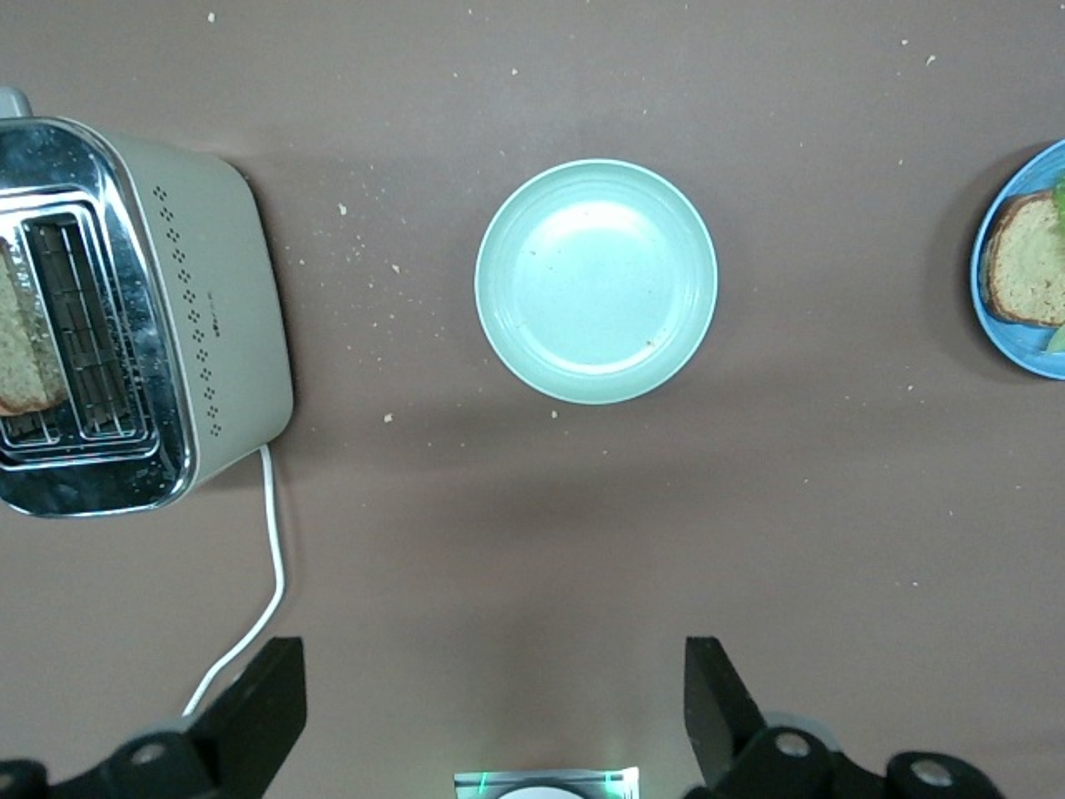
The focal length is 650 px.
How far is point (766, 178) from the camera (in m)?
0.52
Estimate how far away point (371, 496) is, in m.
0.61
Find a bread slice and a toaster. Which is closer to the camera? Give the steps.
Bread slice: pixel (1022, 283), depth ≈ 50.2 cm
Toaster: pixel (135, 245), depth ≈ 38.3 cm
Compare the depths: 38.3 < 50.2
Closer to the camera: toaster
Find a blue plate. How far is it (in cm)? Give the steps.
Pixel: (596, 262)
Endpoints: (595, 160), (595, 403)
Apparent span = 403 - 160 = 243 px
True span ≈ 19.9 cm
Distance = focal length × true span / apparent span = 650 × 19.9 / 243 = 53.2 cm
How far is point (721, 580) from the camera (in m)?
0.61
